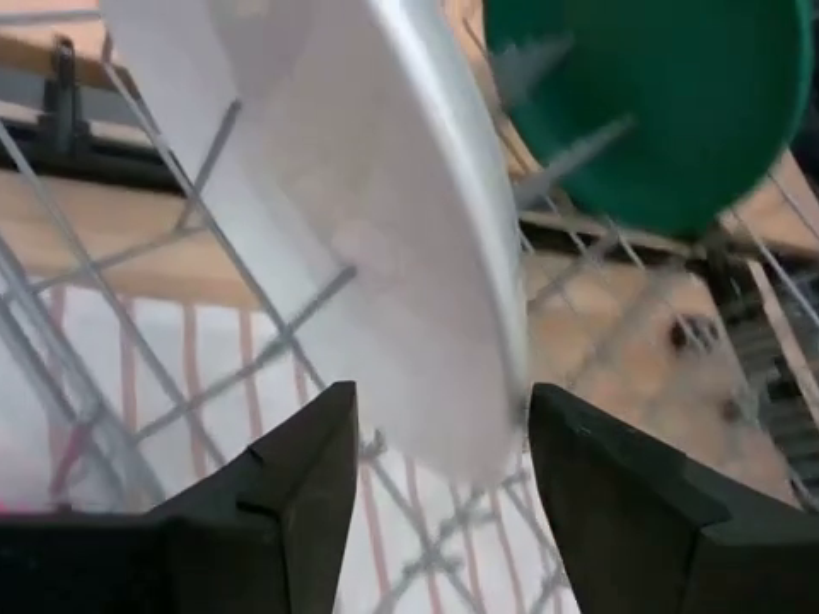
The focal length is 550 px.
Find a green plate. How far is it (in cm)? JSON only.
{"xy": [697, 65], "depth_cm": 32.6}
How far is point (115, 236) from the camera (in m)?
0.304
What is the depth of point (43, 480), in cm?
23.7
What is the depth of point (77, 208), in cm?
29.9
